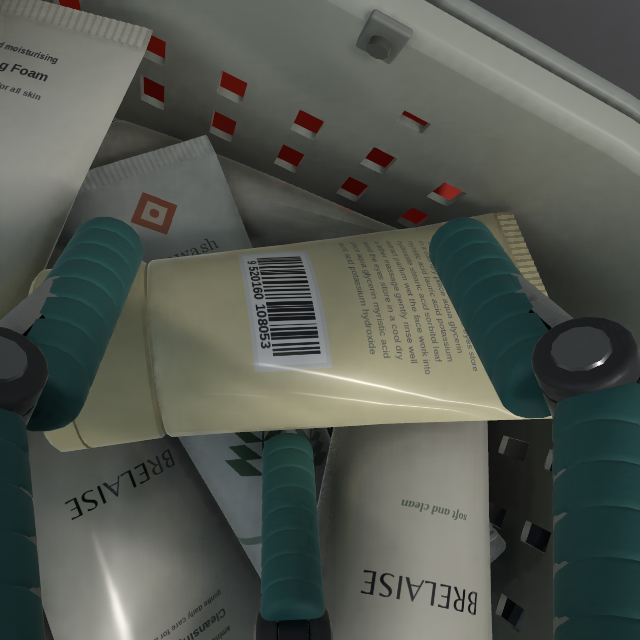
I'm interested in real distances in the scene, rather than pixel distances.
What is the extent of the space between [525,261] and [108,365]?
0.402ft

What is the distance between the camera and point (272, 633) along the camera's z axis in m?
0.121

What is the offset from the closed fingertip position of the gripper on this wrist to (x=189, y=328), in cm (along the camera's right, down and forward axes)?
(-2.2, -0.4, -0.1)

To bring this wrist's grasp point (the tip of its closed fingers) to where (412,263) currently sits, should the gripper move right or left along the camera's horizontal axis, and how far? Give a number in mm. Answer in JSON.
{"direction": "right", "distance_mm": 32}

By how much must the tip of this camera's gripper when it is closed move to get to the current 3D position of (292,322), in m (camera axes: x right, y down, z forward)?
(0.001, -0.005, 0.005)

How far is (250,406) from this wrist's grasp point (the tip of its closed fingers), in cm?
1.8

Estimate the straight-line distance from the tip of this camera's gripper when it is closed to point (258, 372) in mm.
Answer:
10

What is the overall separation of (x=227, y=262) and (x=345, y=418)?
0.048m

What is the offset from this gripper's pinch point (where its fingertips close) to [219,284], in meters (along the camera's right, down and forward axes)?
(-0.017, -0.014, 0.005)

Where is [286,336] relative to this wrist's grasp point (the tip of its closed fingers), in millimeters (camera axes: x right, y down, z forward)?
(-1, -2, 4)

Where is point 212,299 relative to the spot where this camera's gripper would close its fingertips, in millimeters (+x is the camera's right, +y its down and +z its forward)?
(-18, -10, 2)

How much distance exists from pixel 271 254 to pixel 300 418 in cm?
4.2

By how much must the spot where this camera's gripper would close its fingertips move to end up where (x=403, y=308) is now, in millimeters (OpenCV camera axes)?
(28, -9, 17)

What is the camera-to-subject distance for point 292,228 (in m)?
0.199

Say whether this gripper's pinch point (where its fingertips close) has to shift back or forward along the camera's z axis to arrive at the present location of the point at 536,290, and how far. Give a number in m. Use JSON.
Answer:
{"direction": "back", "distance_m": 0.031}

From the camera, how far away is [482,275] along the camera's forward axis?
10.4 centimetres

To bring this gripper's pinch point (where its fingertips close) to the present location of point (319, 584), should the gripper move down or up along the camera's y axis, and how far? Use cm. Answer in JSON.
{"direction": "down", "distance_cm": 5.3}

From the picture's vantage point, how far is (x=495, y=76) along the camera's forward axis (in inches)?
5.36

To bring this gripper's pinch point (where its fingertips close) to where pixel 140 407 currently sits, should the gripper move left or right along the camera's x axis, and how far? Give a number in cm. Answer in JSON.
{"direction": "left", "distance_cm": 3.3}

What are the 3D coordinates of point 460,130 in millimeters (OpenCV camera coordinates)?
(38, -52, 158)
